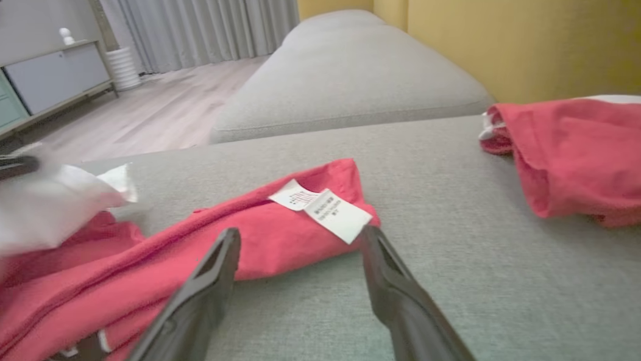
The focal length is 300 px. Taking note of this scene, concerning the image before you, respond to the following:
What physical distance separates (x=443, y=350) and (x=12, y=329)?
193 mm

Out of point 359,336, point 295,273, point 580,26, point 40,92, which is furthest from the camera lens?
point 40,92

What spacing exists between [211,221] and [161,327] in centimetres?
11.5

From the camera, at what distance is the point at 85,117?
2.224 meters

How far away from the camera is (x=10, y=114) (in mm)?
1700

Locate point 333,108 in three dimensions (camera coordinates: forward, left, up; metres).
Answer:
(0.554, -0.022, 0.126)

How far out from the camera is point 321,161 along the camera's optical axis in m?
0.295

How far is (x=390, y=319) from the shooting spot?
0.256 feet

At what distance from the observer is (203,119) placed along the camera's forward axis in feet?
5.776

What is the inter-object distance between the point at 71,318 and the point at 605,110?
0.344 m

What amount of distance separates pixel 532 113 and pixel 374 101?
0.351m

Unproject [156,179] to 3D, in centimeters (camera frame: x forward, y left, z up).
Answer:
(30.2, 17.2, 0.1)

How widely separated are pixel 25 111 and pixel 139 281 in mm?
2526

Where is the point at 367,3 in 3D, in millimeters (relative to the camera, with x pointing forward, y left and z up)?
(2407, -348, 1322)

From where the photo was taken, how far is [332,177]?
0.217 metres

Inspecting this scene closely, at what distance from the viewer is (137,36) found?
3.439 meters

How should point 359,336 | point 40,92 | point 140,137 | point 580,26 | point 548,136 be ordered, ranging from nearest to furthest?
point 359,336 → point 548,136 → point 580,26 → point 140,137 → point 40,92

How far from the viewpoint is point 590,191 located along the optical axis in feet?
0.575

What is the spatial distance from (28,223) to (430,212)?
0.861 ft

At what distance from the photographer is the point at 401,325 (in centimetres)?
7.1

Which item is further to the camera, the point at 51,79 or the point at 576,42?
the point at 51,79

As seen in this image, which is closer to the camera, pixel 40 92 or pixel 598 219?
pixel 598 219

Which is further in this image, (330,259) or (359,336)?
(330,259)
